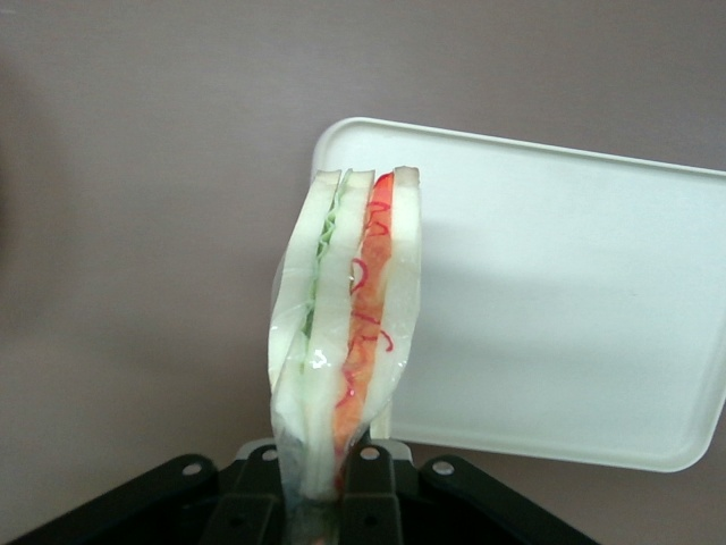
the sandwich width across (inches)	1.8
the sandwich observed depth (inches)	5.5
